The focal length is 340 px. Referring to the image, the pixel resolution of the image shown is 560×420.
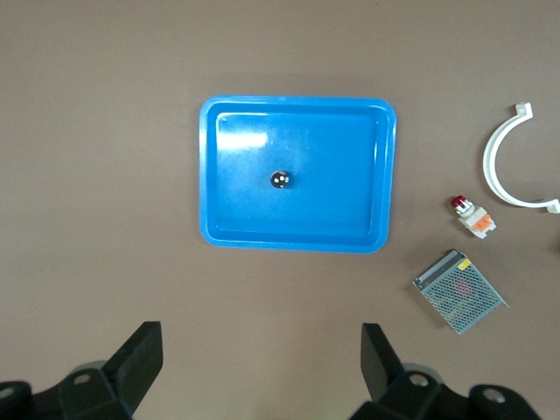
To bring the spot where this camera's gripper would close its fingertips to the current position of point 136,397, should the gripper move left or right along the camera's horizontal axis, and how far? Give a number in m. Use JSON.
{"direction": "left", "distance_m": 0.045}

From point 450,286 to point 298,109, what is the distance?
16.04 inches

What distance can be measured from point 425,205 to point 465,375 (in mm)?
348

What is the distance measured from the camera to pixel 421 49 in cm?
57.3

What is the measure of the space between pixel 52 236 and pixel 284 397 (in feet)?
1.84

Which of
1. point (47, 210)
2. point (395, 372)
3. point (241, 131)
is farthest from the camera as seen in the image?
point (47, 210)

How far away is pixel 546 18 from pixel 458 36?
13.8 cm

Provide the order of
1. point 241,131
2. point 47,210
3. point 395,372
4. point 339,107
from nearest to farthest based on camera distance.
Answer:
point 395,372 < point 339,107 < point 241,131 < point 47,210

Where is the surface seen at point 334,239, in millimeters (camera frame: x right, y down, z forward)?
(94, 46, 617)

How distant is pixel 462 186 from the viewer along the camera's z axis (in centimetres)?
60.2

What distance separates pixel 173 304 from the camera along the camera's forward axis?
0.67 metres

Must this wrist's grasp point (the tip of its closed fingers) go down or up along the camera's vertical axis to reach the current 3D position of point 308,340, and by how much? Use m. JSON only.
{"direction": "down", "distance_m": 0.186}

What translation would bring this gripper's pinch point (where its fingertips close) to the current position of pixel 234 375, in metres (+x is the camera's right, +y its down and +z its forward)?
(-0.086, 0.265, 0.517)

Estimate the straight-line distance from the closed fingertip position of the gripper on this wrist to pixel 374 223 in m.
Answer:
0.48

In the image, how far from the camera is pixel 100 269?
66.4 centimetres

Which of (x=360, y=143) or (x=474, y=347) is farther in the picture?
(x=474, y=347)

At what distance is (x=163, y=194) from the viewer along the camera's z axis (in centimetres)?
63.5

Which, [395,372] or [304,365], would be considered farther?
[304,365]

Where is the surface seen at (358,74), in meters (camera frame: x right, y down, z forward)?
(0.131, -0.241, 0.585)

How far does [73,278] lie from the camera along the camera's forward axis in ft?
2.20

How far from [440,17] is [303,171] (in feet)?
1.13

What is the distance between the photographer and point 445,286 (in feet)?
1.95

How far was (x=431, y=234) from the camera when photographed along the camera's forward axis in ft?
2.02

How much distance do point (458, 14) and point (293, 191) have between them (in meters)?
0.40

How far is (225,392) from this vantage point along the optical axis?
0.69m

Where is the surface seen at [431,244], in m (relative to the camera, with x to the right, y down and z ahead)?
(0.273, 0.056, 0.620)

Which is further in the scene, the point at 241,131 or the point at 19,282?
the point at 19,282
